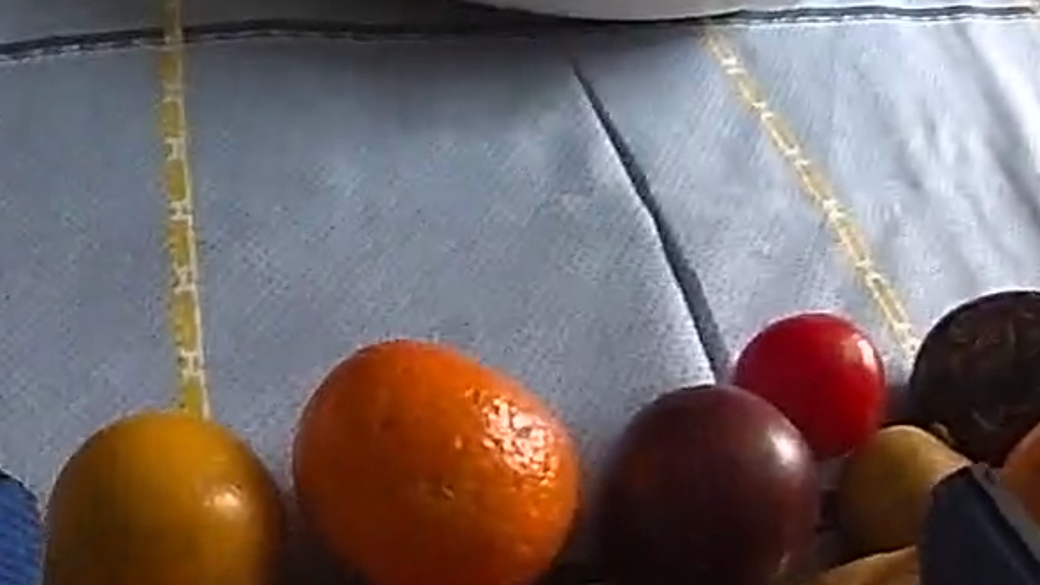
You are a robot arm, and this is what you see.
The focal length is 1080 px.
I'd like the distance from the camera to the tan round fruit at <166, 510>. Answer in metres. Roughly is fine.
0.14 metres
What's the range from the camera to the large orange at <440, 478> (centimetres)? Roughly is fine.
15 centimetres
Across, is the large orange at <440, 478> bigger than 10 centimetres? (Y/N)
N
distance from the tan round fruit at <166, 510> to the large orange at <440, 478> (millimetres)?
40 millimetres
